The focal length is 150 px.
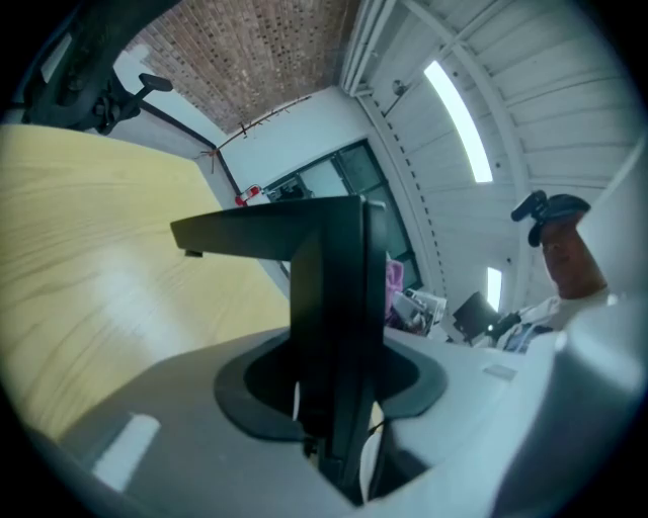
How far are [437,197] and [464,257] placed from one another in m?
1.043

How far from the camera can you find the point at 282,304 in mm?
496

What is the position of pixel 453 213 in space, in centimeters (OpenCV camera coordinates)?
(186.0, -58.2, 181.5)

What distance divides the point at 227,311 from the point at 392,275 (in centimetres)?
30.8

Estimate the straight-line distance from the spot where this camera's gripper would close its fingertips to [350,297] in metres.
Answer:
0.051

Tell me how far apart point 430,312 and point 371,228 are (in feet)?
0.920

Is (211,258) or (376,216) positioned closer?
(376,216)

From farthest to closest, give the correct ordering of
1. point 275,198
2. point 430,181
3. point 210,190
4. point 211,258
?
point 275,198
point 430,181
point 210,190
point 211,258

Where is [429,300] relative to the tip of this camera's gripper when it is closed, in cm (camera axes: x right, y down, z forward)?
(19.7, 4.0, 15.0)

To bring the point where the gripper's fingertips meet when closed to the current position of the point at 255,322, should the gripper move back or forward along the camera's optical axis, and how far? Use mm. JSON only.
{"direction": "forward", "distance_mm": 206}

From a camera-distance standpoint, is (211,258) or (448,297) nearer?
(211,258)

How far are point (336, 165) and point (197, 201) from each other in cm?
263.1

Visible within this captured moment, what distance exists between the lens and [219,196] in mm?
1700

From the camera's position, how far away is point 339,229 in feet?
0.238

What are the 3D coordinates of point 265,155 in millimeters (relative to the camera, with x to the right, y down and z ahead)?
(-945, -1559, 2079)

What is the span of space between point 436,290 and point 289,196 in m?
3.612

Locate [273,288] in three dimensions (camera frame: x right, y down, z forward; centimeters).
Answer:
(-17.5, 11.9, 49.4)

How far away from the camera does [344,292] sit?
0.232 feet

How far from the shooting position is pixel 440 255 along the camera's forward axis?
2.535 meters

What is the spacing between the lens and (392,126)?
75.80 inches

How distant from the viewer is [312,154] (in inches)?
85.06

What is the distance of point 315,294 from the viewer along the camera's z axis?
0.073 m

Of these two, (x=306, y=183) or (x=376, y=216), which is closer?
(x=376, y=216)

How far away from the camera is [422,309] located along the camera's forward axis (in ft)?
0.824

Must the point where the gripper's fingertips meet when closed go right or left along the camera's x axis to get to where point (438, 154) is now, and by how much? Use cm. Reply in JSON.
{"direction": "right", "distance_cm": 145.9}

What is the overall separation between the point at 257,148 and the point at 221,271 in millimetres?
2582

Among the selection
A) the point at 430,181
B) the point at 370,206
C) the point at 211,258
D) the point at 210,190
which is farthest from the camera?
the point at 430,181
